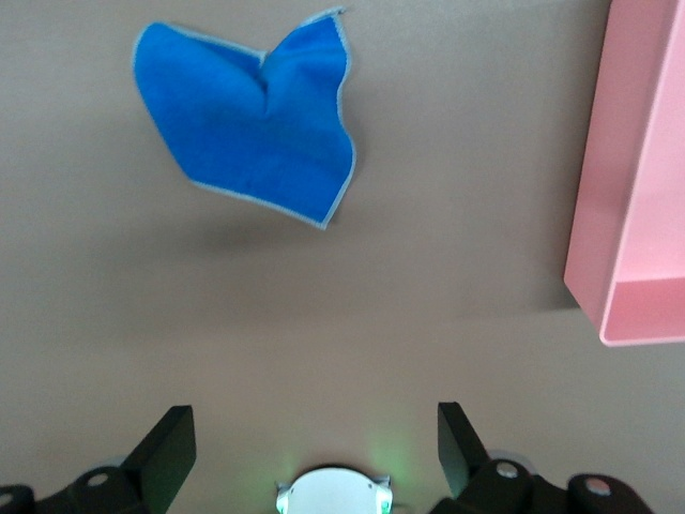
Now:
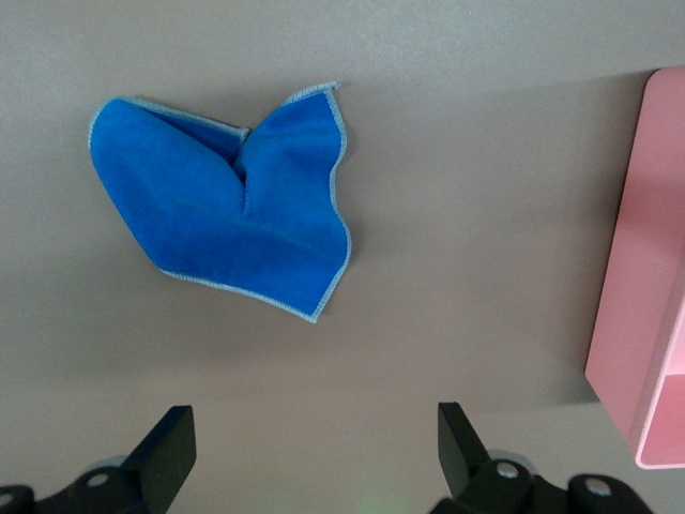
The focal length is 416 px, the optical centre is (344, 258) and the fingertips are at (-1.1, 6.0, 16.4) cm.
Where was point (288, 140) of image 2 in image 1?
[301, 59]
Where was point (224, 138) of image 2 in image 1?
[246, 58]
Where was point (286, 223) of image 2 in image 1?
[301, 128]
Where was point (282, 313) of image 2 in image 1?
[295, 221]
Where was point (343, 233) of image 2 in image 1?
[348, 144]
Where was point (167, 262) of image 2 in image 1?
[197, 174]
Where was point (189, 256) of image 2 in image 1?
[216, 168]
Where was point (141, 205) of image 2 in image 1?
[176, 119]
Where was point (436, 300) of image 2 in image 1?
[430, 209]
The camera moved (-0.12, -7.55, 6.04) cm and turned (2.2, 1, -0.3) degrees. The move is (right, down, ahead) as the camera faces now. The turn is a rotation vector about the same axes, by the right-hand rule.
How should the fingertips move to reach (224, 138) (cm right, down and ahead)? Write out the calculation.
Same point in image 1: (246, 58)
Lens distortion: small
Without the rotation = (246, 58) rotated by (-2.2, -1, 0.3) degrees = (241, 76)
Disparity in y = 76 − 138 = -62 px
Pixels from centre = 76 − 258 = -182 px
Depth = (focal length × move down − pixels from centre × move ahead) ÷ disparity = (416 × (-7.55) − (-182) × 6.04) ÷ (-62) = (-3140.8 − (-1099.28)) ÷ (-62) = -2041.52 ÷ (-62) = 32.9 cm
Right of the camera ≈ -9.6 cm
Down from the camera ≈ -9.6 cm
Offset = (right, down, depth) − fingertips = (-9.6, -9.6, 32.9) − (-1.1, 6.0, 16.4) = (-8.5, -15.6, 16.5) cm
Between the fingers? no
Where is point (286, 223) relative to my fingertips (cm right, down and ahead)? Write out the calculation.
Same point in image 1: (301, 128)
Lens distortion: small
Without the rotation = (301, 128) rotated by (-2.2, -1, 0.3) degrees = (295, 145)
Disparity in y = 145 − 223 = -78 px
Pixels from centre = 145 − 258 = -113 px
Depth = (focal length × move down − pixels from centre × move ahead) ÷ disparity = (416 × (-7.55) − (-113) × 6.04) ÷ (-78) = (-3140.8 − (-682.52)) ÷ (-78) = -2458.28 ÷ (-78) = 31.5 cm
Right of the camera = (x − centre x) × depth ÷ focal length = (286 − 344) × 31.5 ÷ 416 = -4.4 cm
Down from the camera = (y − centre y) × depth ÷ focal length = (223 − 258) × 31.5 ÷ 416 = -2.7 cm
Offset = (right, down, depth) − fingertips = (-4.4, -2.7, 31.5) − (-1.1, 6.0, 16.4) = (-3.3, -8.7, 15.1) cm
Between the fingers? no
